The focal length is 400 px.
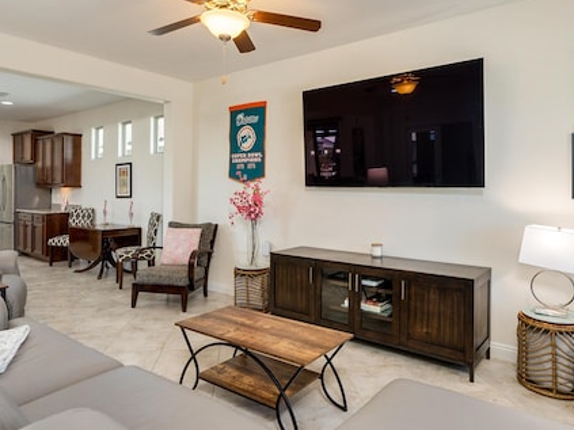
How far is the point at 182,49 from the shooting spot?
390 centimetres

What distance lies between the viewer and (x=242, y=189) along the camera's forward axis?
471 cm

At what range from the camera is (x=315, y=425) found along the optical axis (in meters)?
2.29

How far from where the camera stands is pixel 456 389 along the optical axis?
2.66 m

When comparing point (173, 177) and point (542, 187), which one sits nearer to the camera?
point (542, 187)

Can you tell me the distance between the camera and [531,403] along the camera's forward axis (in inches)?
98.0

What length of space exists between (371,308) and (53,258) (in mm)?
5900

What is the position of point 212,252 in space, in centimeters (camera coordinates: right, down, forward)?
(-88, 44, 488)

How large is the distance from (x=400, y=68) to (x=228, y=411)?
3017 millimetres

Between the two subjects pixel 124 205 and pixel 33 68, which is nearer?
pixel 33 68

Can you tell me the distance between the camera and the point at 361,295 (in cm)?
328

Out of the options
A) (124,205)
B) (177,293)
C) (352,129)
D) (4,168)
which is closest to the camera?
(352,129)

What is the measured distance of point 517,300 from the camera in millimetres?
2990

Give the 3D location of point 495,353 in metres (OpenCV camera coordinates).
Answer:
(1.59, 1.04, 3.11)

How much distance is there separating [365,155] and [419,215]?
27.3 inches

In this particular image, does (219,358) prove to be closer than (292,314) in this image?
Yes

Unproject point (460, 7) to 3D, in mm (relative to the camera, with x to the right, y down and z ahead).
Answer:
(1321, -1580, 2941)

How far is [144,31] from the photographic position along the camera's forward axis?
3493 mm

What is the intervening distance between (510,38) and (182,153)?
3.80 metres

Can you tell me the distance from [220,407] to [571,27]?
3.15m

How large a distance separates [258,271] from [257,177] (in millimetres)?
1074

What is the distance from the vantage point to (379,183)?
11.4 ft

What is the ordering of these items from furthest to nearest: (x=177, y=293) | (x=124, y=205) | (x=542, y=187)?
(x=124, y=205) → (x=177, y=293) → (x=542, y=187)
